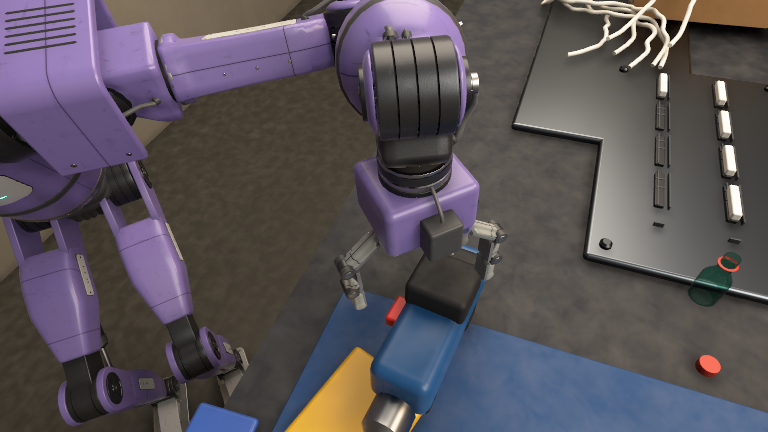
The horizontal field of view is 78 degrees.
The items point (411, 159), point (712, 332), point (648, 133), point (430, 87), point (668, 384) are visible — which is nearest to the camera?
point (430, 87)

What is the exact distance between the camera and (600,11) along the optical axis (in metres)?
1.218

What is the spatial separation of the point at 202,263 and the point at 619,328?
4.872 feet

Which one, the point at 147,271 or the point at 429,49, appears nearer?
the point at 429,49

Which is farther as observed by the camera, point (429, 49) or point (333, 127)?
point (333, 127)

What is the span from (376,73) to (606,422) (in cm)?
53.9

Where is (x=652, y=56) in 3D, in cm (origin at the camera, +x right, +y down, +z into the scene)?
(63.9, -37.9, 112.3)

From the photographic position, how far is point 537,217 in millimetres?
837

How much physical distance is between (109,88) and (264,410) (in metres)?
0.457

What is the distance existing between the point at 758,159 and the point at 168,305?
118.8cm

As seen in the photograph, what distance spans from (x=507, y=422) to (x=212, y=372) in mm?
789

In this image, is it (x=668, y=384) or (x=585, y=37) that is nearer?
(x=668, y=384)

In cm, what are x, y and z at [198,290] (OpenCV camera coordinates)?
(-66.2, 26.6, 168.5)

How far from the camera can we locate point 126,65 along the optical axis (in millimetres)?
563

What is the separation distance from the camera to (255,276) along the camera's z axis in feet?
5.612

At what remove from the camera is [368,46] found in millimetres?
389

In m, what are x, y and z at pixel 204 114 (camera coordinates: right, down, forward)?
(-0.914, -0.517, 2.402)

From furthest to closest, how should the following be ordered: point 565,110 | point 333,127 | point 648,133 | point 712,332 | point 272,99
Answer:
point 272,99 → point 333,127 → point 565,110 → point 648,133 → point 712,332

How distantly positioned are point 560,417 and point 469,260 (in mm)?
231

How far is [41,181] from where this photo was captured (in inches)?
28.31

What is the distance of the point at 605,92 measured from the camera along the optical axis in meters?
1.040

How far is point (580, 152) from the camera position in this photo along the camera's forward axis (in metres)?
0.942

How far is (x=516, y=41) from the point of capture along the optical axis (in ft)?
4.073
